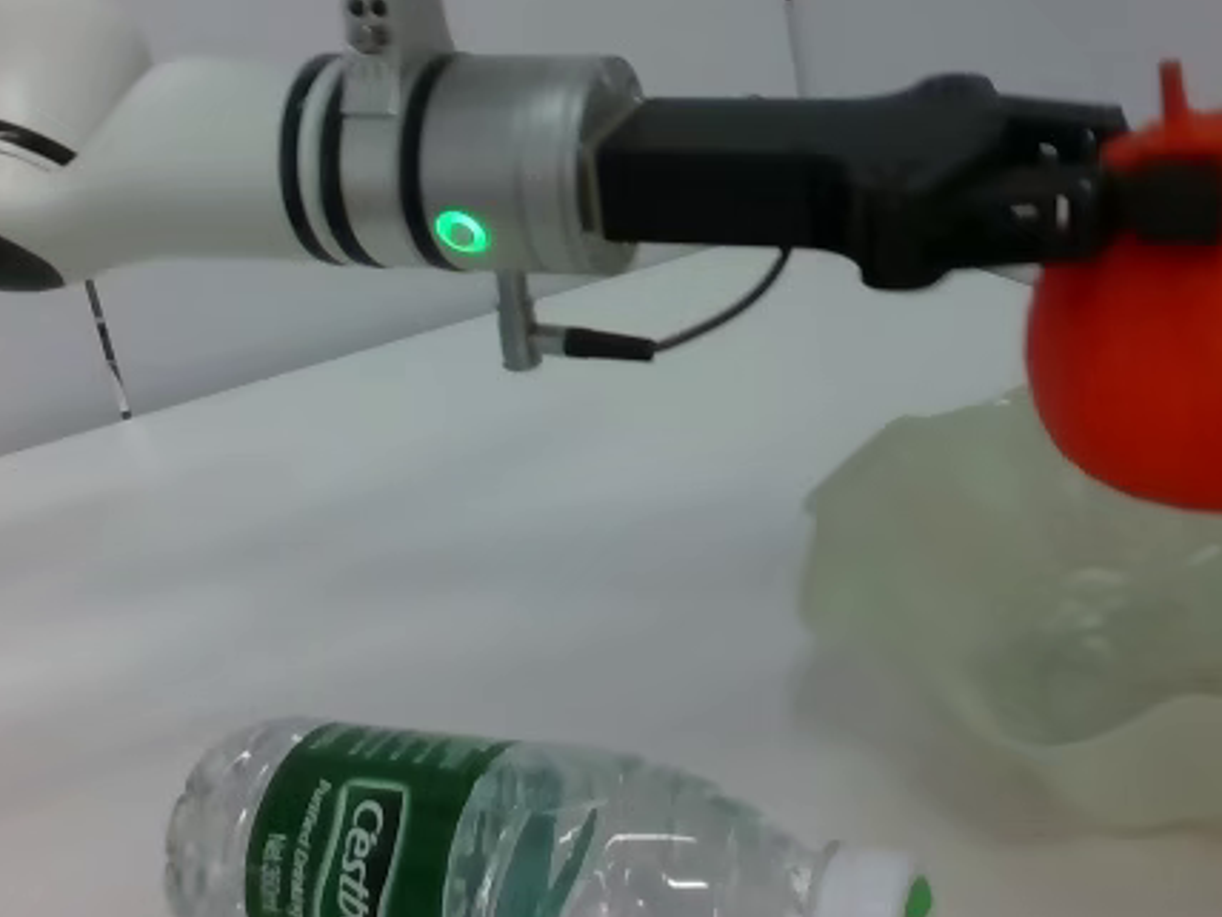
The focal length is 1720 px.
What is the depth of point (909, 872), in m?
0.361
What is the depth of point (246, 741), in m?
0.426
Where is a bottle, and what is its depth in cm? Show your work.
Position in the image: (352, 849)
Edges: (169, 848), (849, 848)
Size in the image = 849 - 169 = 680 px
Physical size ≈ 16.3 cm
Distance from the camera = focal length × physical size / size in the image = 1720 × 16.3 / 680 = 41.2 cm
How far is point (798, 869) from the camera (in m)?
0.365
